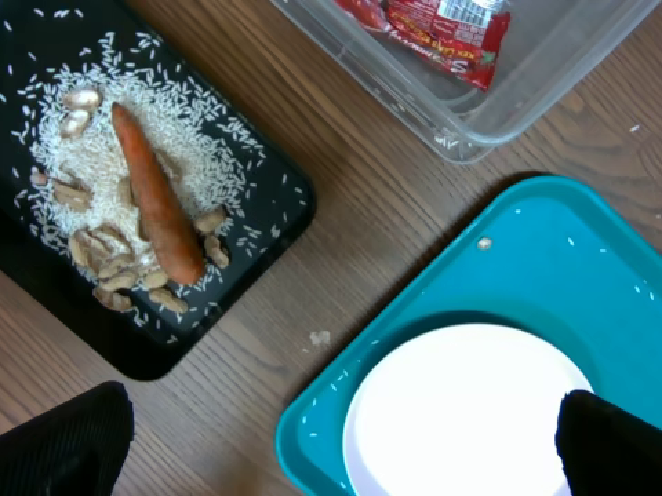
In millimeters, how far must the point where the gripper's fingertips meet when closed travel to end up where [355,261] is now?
231

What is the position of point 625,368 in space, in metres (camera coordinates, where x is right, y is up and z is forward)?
(0.217, -0.089, 0.319)

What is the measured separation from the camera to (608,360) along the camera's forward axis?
12.58 inches

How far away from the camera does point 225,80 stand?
0.310 meters

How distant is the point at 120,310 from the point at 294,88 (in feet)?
0.680

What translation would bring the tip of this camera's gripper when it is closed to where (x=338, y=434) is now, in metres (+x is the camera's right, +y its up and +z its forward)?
(0.004, -0.111, 0.252)

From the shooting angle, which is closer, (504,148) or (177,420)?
(504,148)

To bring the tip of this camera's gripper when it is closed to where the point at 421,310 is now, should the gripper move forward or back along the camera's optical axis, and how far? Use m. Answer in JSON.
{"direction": "forward", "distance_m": 0.228}

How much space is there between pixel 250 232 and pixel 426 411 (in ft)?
0.609

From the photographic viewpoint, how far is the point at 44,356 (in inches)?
14.08

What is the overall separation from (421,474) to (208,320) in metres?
0.201

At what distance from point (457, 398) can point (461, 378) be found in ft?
0.055

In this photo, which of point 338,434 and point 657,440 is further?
point 338,434

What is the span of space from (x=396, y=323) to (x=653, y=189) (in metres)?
0.201

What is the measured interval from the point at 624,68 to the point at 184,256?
1.048 ft

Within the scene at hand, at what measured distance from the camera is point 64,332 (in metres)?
0.353

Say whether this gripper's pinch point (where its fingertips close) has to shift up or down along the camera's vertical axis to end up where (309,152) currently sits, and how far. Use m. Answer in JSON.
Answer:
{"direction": "up", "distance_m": 0.101}

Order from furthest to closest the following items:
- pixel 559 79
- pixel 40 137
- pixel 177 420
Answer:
pixel 177 420 > pixel 40 137 > pixel 559 79

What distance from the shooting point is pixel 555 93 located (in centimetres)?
28.7

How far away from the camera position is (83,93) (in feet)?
1.027

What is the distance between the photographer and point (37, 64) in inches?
12.38

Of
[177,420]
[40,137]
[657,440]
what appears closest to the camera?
[657,440]

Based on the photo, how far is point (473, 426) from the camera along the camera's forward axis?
33.0 centimetres

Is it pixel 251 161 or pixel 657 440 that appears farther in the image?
pixel 251 161

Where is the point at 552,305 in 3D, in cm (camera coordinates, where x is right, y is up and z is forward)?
(16.0, -4.1, 31.6)

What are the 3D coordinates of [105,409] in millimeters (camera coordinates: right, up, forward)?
(-43, -31, 87)

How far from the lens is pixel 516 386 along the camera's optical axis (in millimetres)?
322
